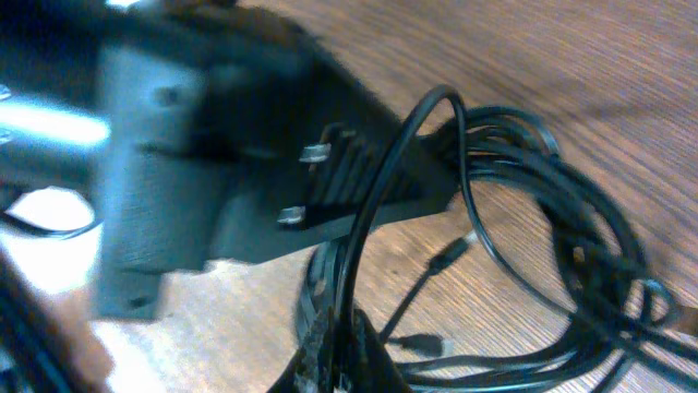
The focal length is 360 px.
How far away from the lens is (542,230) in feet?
0.601

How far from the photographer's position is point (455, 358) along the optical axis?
0.630ft

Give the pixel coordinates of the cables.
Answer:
(546, 251)

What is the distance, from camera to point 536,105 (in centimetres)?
18.8

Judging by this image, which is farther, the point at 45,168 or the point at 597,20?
the point at 597,20

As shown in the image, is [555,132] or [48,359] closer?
[555,132]

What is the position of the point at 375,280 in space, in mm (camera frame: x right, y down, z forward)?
(18, 50, 208)

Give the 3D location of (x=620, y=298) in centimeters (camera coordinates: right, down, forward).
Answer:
(9.4, 3.5, 12.0)

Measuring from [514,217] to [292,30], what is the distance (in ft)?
0.506

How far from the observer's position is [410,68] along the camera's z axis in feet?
0.691

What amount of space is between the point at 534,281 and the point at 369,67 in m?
0.154

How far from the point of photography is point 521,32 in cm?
19.3

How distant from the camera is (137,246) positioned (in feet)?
0.213

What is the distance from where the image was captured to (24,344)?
279mm

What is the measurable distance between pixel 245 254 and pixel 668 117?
0.205 meters

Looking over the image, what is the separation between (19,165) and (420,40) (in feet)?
0.646

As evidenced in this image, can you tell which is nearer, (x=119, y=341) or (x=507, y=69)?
(x=507, y=69)

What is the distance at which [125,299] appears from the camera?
7.1 cm
